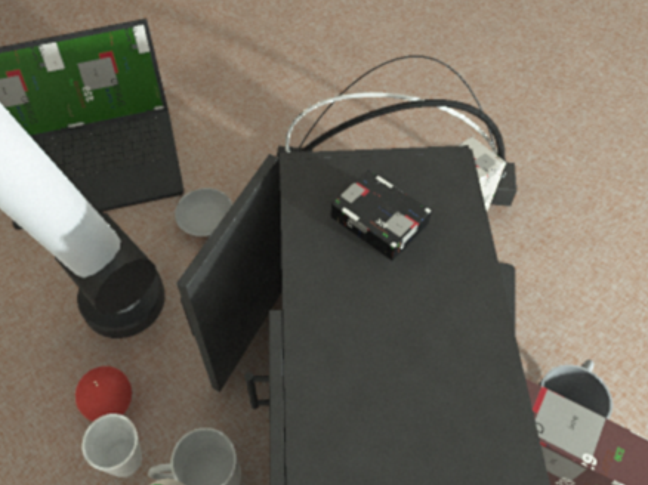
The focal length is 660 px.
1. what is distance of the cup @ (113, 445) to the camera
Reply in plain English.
Around 0.947m.
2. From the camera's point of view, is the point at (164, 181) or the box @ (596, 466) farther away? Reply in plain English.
Farther: the point at (164, 181)
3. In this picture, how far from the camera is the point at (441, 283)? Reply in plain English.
Roughly 0.734m.
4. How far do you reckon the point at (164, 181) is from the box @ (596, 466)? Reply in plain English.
About 0.817m apart.
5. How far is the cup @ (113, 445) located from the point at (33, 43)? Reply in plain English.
They're about 0.713m apart.
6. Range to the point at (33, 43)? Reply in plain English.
The camera is 1.137m from the point at (33, 43).
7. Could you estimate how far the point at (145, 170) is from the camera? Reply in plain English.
Approximately 1.216m.
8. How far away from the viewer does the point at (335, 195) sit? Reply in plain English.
It's 0.794m away.
